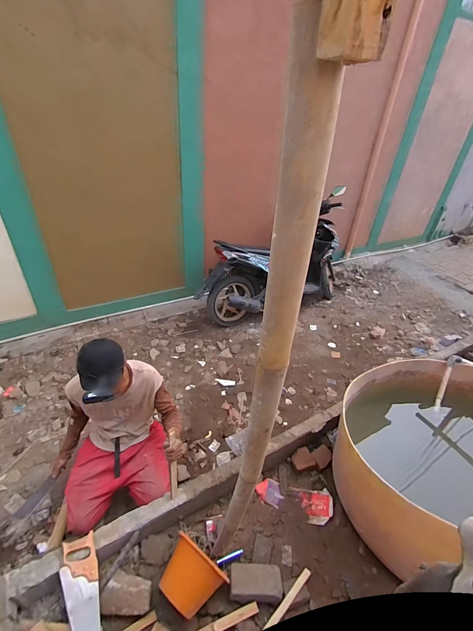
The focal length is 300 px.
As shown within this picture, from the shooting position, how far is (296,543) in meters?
1.353

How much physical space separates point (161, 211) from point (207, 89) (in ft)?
3.141

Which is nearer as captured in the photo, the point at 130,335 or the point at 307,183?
the point at 307,183

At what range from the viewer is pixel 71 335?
8.258ft

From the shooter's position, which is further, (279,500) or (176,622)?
(279,500)

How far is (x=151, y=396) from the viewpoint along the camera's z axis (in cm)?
142.4

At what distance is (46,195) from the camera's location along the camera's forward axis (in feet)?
6.794

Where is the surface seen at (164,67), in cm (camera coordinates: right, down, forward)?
(-46.9, -162.2, 195.8)

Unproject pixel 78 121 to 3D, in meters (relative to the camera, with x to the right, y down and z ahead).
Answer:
(-1.025, -1.254, 1.941)

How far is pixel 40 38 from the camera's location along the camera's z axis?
5.258ft

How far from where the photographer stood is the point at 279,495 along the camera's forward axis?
4.965 ft

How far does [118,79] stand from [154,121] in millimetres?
317

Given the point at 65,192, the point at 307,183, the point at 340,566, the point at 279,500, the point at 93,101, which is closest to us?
the point at 307,183

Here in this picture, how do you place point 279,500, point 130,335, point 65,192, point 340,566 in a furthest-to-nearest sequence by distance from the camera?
point 130,335
point 65,192
point 279,500
point 340,566

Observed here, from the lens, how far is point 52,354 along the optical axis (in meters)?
2.320

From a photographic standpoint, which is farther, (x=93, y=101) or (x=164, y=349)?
(x=164, y=349)

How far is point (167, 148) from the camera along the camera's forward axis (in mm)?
2286

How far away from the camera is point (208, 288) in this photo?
2551 millimetres

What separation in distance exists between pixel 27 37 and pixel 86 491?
2.333 m

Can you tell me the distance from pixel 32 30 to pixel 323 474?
9.171 ft

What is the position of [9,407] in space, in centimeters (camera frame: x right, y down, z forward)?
(-148.8, 60.1, 196.5)

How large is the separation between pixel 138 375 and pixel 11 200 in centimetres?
158.2

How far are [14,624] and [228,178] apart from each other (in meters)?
2.868
